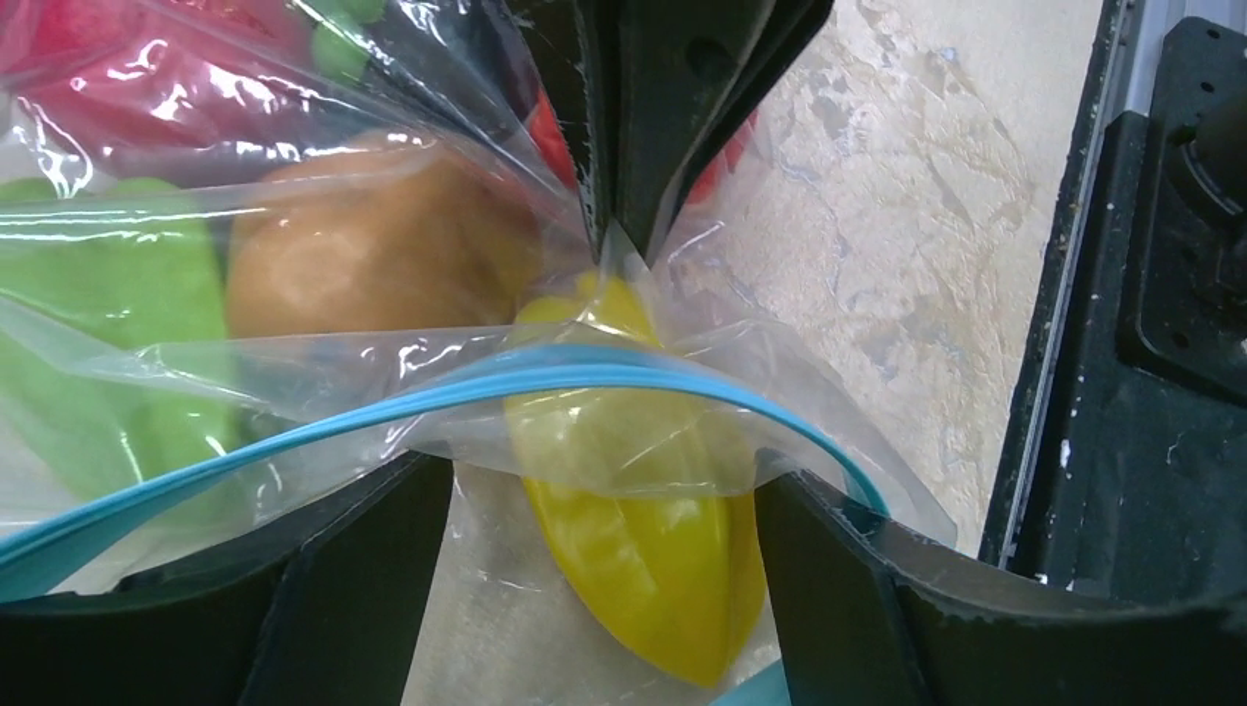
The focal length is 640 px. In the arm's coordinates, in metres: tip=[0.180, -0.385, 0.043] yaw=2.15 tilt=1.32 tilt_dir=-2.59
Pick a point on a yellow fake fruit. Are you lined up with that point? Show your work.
Yellow fake fruit: pixel (656, 555)
Spot straight below the gripper: (600, 460)
Gap right in the picture: about 0.010 m
Gap up in the picture: about -0.025 m
Picture right, in the arm's axes = (cos(yaw), sin(yaw)) = (cos(2.15), sin(2.15)) = (-0.547, 0.837)
Picture up, in the arm's axes = (-sin(yaw), cos(yaw)) = (-0.837, -0.547)
Move = gap right * picture right + gap up * picture up = 0.010 * (-0.547, 0.837) + (-0.025) * (-0.837, -0.547) = (0.015, 0.022) m
Target = tip + move = (0.180, -0.385) + (0.015, 0.022) = (0.195, -0.363) m
Length of the move = sqrt(0.015^2 + 0.022^2) = 0.027 m
Lined up (within 0.02 m)? 0.027 >= 0.02, so no
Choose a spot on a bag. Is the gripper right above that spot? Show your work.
Bag: pixel (296, 258)
Spot straight below the gripper: (600, 460)
Gap right in the picture: about -0.066 m
Gap up in the picture: about 0.031 m
Picture right, in the arm's axes = (cos(yaw), sin(yaw)) = (cos(2.15), sin(2.15)) = (-0.547, 0.837)
Picture up, in the arm's axes = (-sin(yaw), cos(yaw)) = (-0.837, -0.547)
Move = gap right * picture right + gap up * picture up = -0.066 * (-0.547, 0.837) + 0.031 * (-0.837, -0.547) = (0.010, -0.072) m
Target = tip + move = (0.180, -0.385) + (0.010, -0.072) = (0.190, -0.457) m
Length of the move = sqrt(0.010^2 + (-0.072)^2) = 0.073 m
Lined up (within 0.02 m)? 0.073 >= 0.02, so no
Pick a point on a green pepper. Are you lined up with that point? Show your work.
Green pepper: pixel (111, 268)
Spot straight below the gripper: (600, 460)
Gap right in the picture: about -0.111 m
Gap up in the picture: about 0.035 m
Picture right, in the arm's axes = (cos(yaw), sin(yaw)) = (cos(2.15), sin(2.15)) = (-0.547, 0.837)
Picture up, in the arm's axes = (-sin(yaw), cos(yaw)) = (-0.837, -0.547)
Move = gap right * picture right + gap up * picture up = -0.111 * (-0.547, 0.837) + 0.035 * (-0.837, -0.547) = (0.031, -0.112) m
Target = tip + move = (0.180, -0.385) + (0.031, -0.112) = (0.211, -0.497) m
Length of the move = sqrt(0.031^2 + (-0.112)^2) = 0.116 m
Lined up (within 0.02 m)? 0.116 >= 0.02, so no
